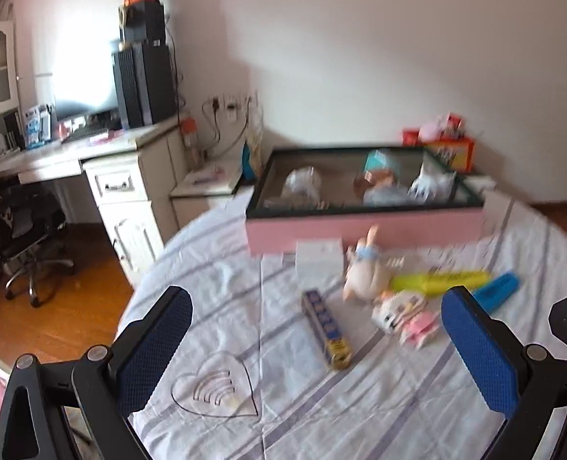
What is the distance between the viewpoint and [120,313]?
1249 millimetres

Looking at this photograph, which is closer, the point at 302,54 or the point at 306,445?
the point at 306,445

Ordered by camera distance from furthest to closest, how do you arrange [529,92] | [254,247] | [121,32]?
[529,92], [121,32], [254,247]

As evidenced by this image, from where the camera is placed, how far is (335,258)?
30.5 cm

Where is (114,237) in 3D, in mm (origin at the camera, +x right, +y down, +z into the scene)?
(-774, 52, 1228)

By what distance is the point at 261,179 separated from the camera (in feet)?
1.380

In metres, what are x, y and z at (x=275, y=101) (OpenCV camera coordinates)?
(-0.049, -0.634, 1.398)

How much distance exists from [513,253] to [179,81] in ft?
5.182

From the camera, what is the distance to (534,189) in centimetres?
149.1

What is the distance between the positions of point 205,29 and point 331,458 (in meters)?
1.622

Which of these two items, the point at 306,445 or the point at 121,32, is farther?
the point at 121,32

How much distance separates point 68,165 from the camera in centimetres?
104.6

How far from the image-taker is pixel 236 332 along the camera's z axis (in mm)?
254

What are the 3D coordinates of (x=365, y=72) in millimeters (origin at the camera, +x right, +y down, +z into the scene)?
(388, -765, 1289)

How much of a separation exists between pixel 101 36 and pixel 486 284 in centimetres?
197.8

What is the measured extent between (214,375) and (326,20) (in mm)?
1485

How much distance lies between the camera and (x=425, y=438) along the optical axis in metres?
0.147

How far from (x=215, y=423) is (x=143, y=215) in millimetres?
1122

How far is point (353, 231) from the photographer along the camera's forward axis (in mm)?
328

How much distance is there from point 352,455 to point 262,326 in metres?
0.137

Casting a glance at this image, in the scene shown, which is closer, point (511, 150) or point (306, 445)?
point (306, 445)

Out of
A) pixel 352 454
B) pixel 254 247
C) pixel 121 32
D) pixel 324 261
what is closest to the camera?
pixel 352 454

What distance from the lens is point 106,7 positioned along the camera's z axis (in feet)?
3.768
